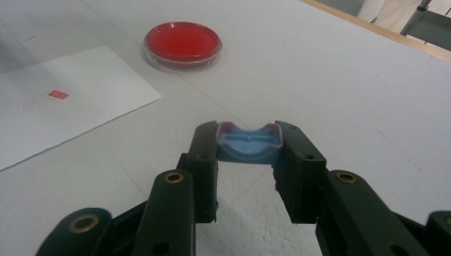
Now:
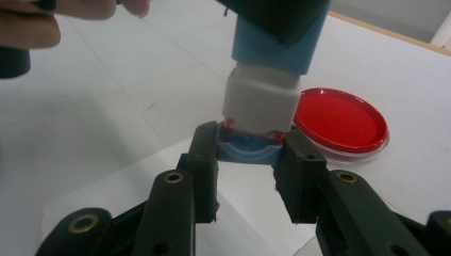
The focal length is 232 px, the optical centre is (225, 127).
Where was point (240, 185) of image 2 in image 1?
[91, 85]
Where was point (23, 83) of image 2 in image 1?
out of view
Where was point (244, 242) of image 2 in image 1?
[79, 114]
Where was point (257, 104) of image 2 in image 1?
out of view
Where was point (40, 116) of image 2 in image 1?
out of view
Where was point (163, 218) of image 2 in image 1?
on the gripper
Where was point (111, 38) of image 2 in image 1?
out of view
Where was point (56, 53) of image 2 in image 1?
out of view
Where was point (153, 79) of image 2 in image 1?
[38, 18]
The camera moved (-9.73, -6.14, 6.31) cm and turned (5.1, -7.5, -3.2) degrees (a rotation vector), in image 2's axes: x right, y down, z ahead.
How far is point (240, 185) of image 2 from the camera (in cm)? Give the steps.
In image 1: (91, 85)
Lens distortion: small
With the camera's turn undone = (91, 85) rotated by (-5.1, 7.5, 3.2) degrees = (132, 102)
Disparity in x = 132 - 240 = -108 px
Pixels from centre = 132 - 225 = -93 px
Depth = (focal length · move right - pixels from centre · move ahead) / disparity = (232 · (-9.73) - (-93) · 6.31) / (-108) = (-2257.36 - (-586.83)) / (-108) = -1670.53 / (-108) = 15.5 cm
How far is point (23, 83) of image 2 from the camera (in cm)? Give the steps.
In image 1: out of view, so can't triangulate
Depth ≈ 22.0 cm
